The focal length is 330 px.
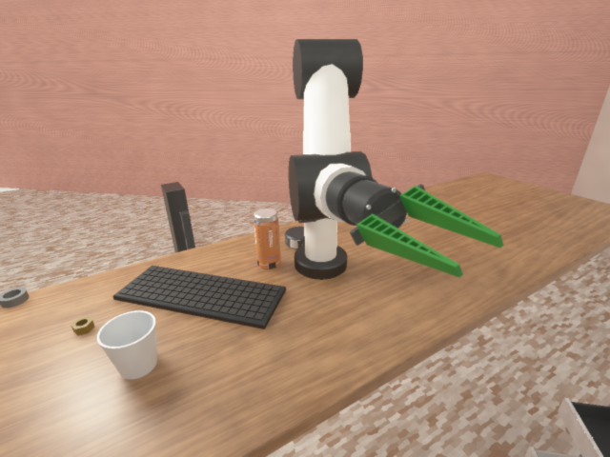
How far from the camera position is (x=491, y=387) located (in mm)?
1510

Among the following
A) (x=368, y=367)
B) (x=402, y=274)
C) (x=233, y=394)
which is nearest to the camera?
(x=233, y=394)

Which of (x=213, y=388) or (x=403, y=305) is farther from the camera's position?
(x=403, y=305)

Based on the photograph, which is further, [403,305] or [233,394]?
[403,305]

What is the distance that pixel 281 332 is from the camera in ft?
2.104

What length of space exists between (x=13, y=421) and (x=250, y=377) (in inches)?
13.49

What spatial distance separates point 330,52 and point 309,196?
0.284 m

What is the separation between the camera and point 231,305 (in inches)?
27.21

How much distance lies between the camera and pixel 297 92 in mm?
635

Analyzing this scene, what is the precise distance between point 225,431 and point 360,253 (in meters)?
0.555

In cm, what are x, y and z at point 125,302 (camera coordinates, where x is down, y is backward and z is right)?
(16.2, -73.1, -39.4)

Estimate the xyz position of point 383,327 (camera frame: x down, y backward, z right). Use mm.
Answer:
(194, -649, 153)

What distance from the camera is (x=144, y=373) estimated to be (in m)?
0.554

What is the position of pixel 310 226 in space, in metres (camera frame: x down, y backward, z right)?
(-0.006, -0.774, 0.012)

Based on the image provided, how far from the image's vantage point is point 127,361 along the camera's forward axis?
1.715ft

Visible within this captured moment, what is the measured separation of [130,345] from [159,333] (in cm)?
13.9

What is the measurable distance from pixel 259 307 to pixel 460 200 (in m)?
0.920

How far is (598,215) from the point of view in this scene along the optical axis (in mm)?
1110

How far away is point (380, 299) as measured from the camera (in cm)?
72.9

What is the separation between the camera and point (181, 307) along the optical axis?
0.692 m

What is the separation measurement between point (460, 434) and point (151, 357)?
4.286 feet

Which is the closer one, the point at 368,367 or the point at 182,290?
the point at 368,367

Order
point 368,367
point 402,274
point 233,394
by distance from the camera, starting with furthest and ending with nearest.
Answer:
point 402,274
point 368,367
point 233,394
